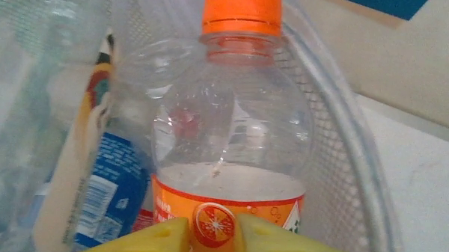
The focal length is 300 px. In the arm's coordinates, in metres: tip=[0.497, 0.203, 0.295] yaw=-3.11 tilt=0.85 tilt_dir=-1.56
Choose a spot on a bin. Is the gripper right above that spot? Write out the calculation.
Bin: pixel (348, 150)
Going straight down, the gripper lands at: (212, 232)
Gap right in the image ≈ 0.049 m
Gap up in the image ≈ 0.028 m
Image right, in the arm's axes = (cos(yaw), sin(yaw)) = (cos(-3.11), sin(-3.11)) = (-1.000, -0.032)
Image up, in the arm's axes = (-sin(yaw), cos(yaw)) = (0.032, -1.000)
Move = gap right × image right + gap up × image up = 0.049 × (-1.000, -0.032) + 0.028 × (0.032, -1.000) = (-0.048, -0.030) m
Goal = tip + move = (0.497, 0.203) + (-0.048, -0.030) = (0.449, 0.173) m
Distance to move = √((-0.048)² + (-0.030)²) = 0.057 m
Lined up (within 0.02 m)? 0.057 ≥ 0.02, so no
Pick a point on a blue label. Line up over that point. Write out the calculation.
Blue label: pixel (101, 194)
Going straight down, the gripper lands at: (212, 232)
Gap right in the image ≈ -0.061 m
Gap up in the image ≈ 0.023 m
Image right, in the arm's axes = (cos(yaw), sin(yaw)) = (cos(-3.11), sin(-3.11)) = (-1.000, -0.032)
Image up, in the arm's axes = (-sin(yaw), cos(yaw)) = (0.032, -1.000)
Move = gap right × image right + gap up × image up = -0.061 × (-1.000, -0.032) + 0.023 × (0.032, -1.000) = (0.062, -0.021) m
Goal = tip + move = (0.497, 0.203) + (0.062, -0.021) = (0.559, 0.182) m
Distance to move = √(0.062² + (-0.021)²) = 0.065 m
Lined up before moving (within 0.02 m)? 0.065 ≥ 0.02, so no
